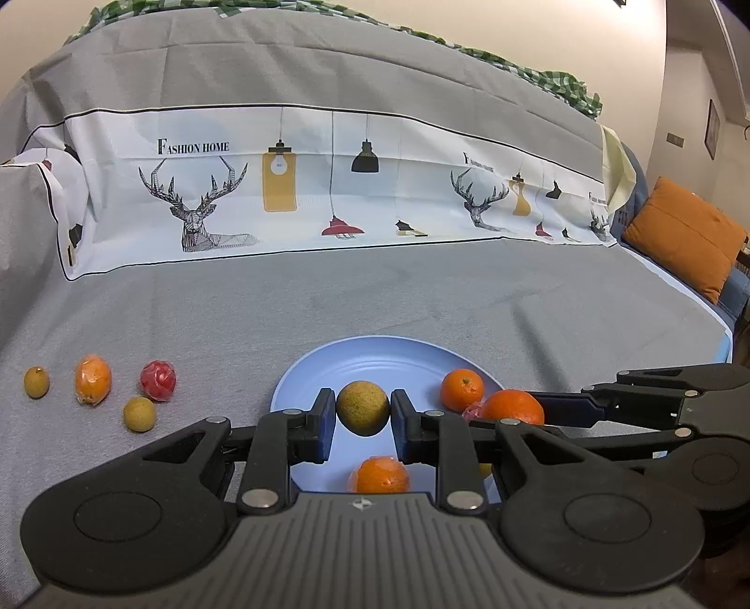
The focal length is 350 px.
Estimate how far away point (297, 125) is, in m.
0.553
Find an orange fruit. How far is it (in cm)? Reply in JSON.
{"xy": [462, 388], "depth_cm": 27.9}
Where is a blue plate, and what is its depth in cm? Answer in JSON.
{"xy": [394, 362], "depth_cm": 32.6}
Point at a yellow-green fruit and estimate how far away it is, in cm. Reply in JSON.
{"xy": [363, 409], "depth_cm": 13.7}
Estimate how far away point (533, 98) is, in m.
0.769
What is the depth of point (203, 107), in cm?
46.9
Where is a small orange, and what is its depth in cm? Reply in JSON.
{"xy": [519, 404], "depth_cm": 16.5}
